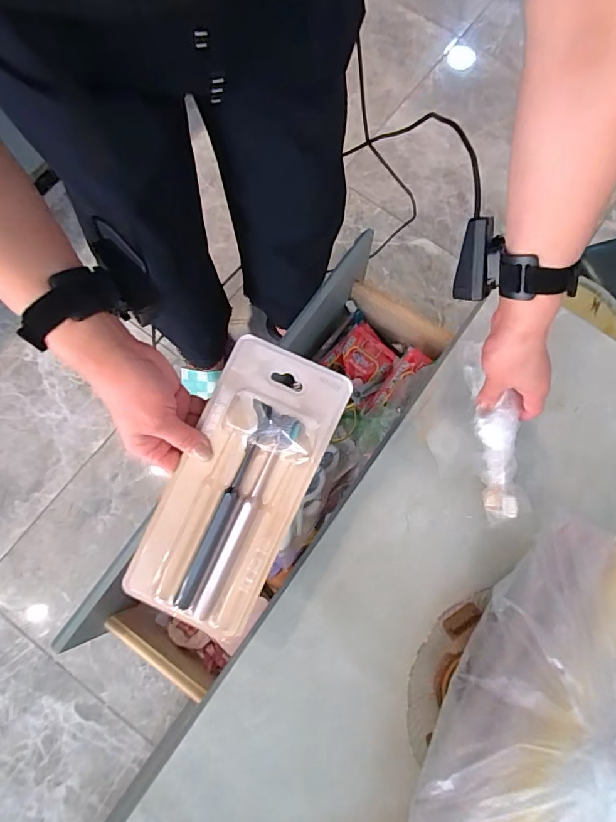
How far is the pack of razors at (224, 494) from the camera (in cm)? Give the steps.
Opposite edges: (297, 355), (177, 618)
Real span ≈ 23.9 cm
Span in the image = √((297 - 177)² + (618 - 355)²) = 289 px
Focal length ≈ 470 px
Depth = focal length × real span / span in the image = 470 × 23.9 / 289 = 38.9 cm
